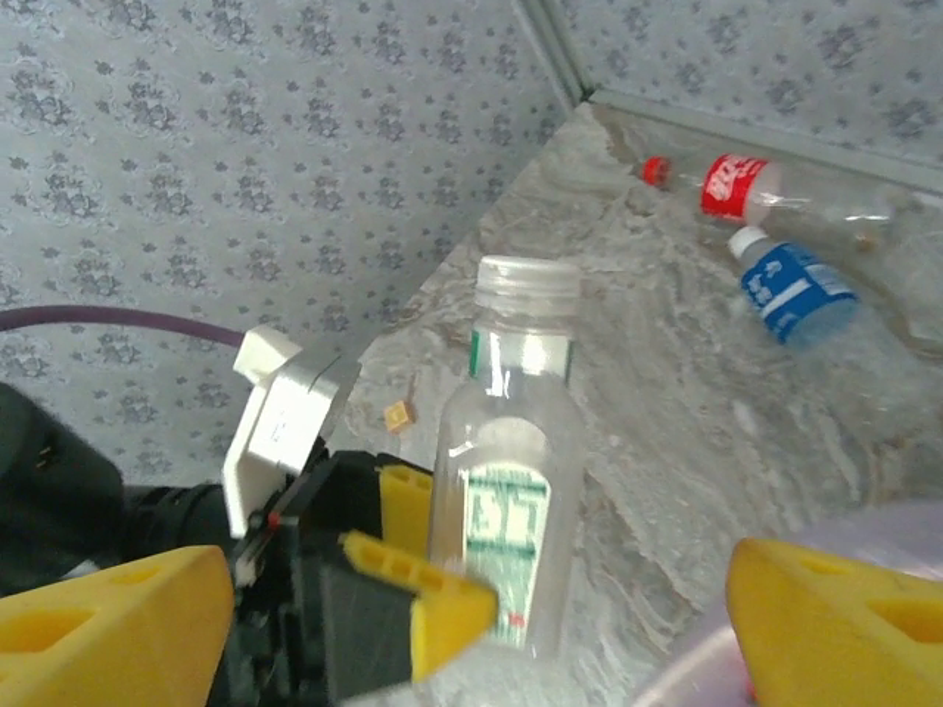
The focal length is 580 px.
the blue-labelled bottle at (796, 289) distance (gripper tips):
44.7 centimetres
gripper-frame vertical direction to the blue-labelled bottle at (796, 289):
down
